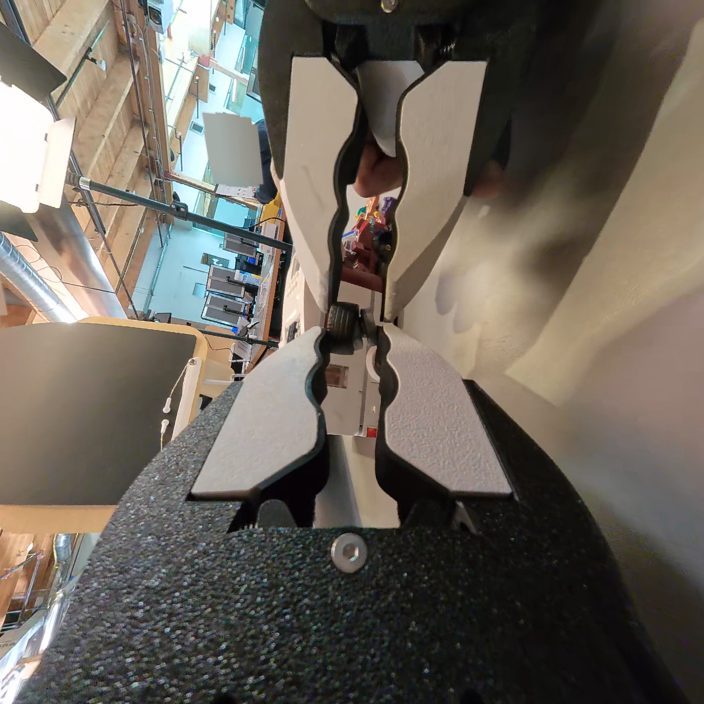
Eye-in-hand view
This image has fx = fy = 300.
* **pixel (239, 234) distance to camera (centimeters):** 77.3
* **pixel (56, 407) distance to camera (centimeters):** 47.6
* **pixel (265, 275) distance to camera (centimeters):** 225.0
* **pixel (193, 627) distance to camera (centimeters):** 4.2
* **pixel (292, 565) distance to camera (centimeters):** 4.8
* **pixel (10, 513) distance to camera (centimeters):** 42.0
